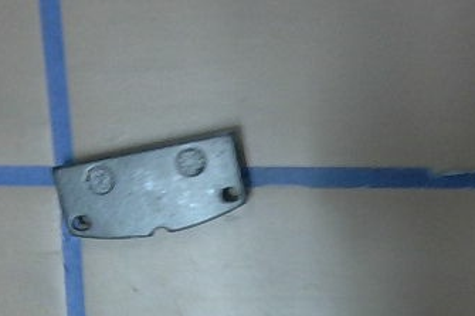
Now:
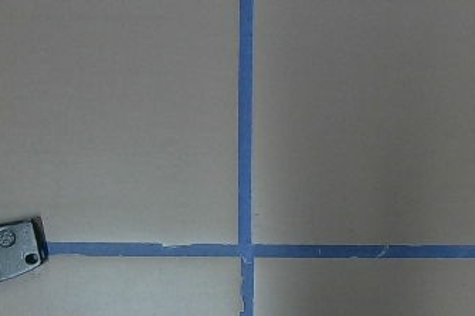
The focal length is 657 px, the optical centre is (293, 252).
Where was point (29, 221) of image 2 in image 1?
[226, 135]
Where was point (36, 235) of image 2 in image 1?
[236, 157]
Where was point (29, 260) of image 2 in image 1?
[226, 195]
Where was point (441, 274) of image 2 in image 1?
out of view
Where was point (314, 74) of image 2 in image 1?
out of view
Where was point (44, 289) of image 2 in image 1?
[245, 239]
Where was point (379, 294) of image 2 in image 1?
out of view
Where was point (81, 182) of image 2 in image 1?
[303, 70]
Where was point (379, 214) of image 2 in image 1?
out of view
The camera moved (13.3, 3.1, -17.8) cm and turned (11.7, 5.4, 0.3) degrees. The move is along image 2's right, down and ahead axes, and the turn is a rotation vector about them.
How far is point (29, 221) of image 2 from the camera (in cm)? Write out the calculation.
Same point in image 1: (226, 135)
Lens distortion: small
Corrected for the turn = (226, 135) rotated by (-11.7, -5.4, -0.3) degrees = (164, 270)
Shift in x = 164 - 29 = 135 px
Pixels from centre = 164 - 293 = -129 px
Depth = (focal length × move right - pixels from centre × move ahead) / shift = (657 × 13.3 - (-129) × (-17.8)) / 135 = (8738.1 - 2296.2) / 135 = 6441.9 / 135 = 47.7 cm
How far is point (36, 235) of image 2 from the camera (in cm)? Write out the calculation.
Same point in image 1: (236, 157)
Lens distortion: small
Corrected for the turn = (236, 157) rotated by (-11.7, -5.4, -0.3) degrees = (173, 292)
Shift in x = 173 - 36 = 137 px
Pixels from centre = 173 - 293 = -120 px
Depth = (focal length × move right - pixels from centre × move ahead) / shift = (657 × 13.3 - (-120) × (-17.8)) / 137 = (8738.1 - 2136) / 137 = 6602.1 / 137 = 48.2 cm
